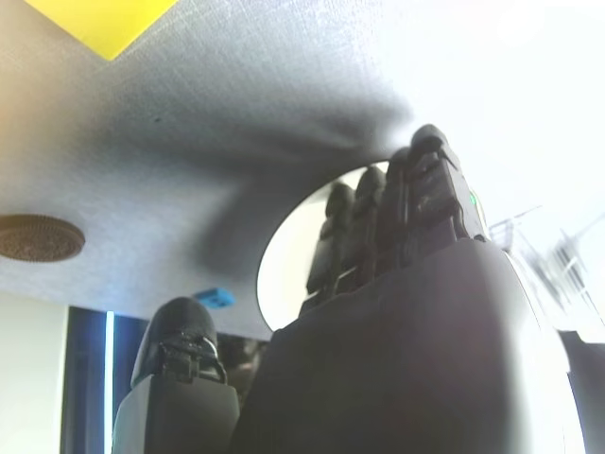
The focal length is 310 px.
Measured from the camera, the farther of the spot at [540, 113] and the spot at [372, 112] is the spot at [540, 113].
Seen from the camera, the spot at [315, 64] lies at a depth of 5.0 in.
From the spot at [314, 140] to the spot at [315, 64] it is 1.7 in.
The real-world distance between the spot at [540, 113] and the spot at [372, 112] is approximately 4.8 in.
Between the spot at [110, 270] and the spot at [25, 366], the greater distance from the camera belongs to the spot at [25, 366].
